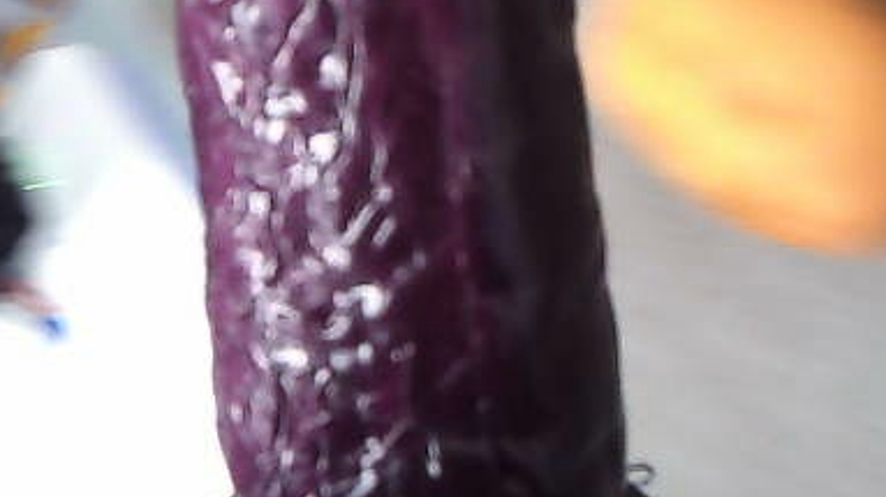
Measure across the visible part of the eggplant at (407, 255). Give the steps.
Physical size ≈ 3.8 cm
Edge pixels: (209, 276), (603, 236)
Size in pixels = √((603 − 209)² + (276 − 236)²) = 396 px
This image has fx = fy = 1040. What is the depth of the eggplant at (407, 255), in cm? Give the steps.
Distance = focal length × physical size / size in pixels = 1040 × 3.8 / 396 = 10.0 cm
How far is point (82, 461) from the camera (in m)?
0.431
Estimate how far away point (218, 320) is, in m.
0.101
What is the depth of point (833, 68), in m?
0.227
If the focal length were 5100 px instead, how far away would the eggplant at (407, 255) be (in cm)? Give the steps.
Distance = focal length × physical size / size in pixels = 5100 × 3.8 / 396 = 48.9 cm
